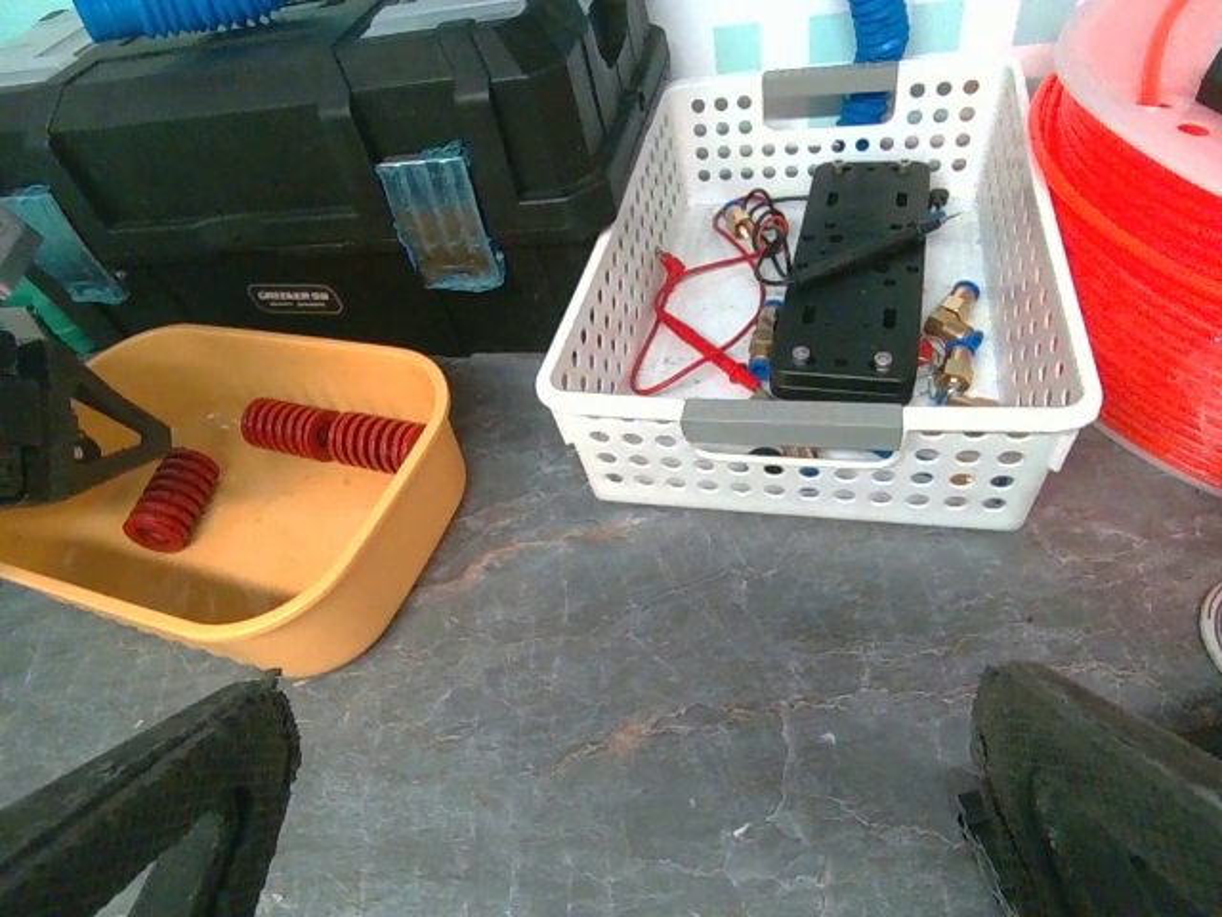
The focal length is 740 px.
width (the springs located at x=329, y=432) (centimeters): 2.8
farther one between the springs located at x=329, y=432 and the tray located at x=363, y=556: springs
